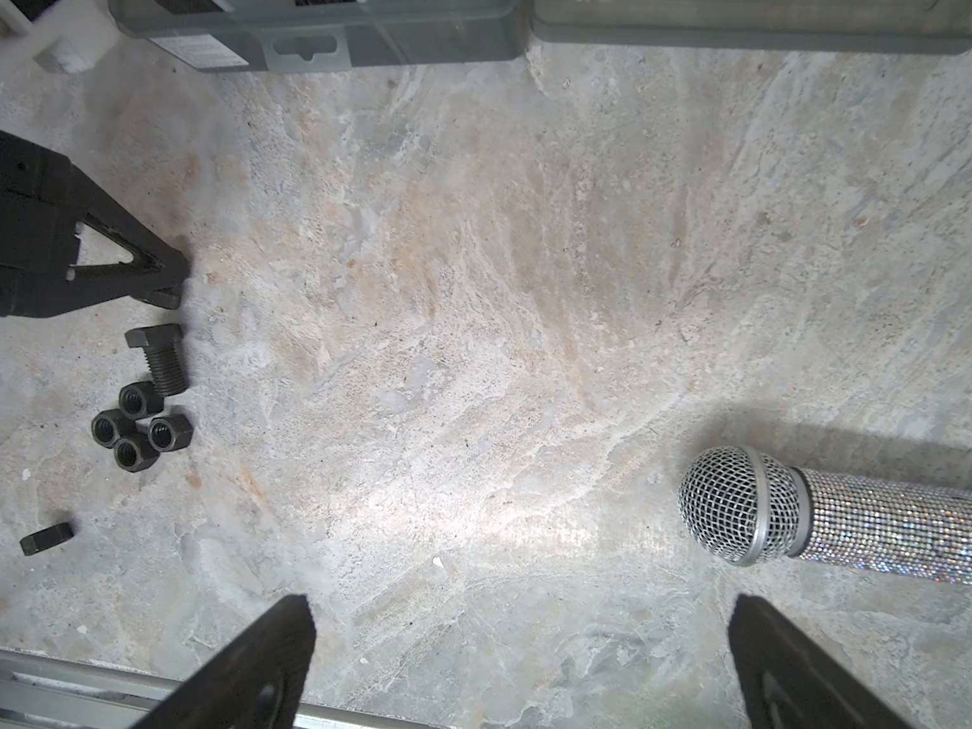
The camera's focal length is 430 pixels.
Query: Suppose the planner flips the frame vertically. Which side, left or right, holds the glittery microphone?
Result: right
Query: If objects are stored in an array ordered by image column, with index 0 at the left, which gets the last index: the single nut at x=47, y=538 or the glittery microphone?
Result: the glittery microphone
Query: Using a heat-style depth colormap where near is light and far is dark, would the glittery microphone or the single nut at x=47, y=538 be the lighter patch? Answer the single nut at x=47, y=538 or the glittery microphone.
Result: the glittery microphone
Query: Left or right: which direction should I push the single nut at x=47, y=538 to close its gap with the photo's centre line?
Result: right
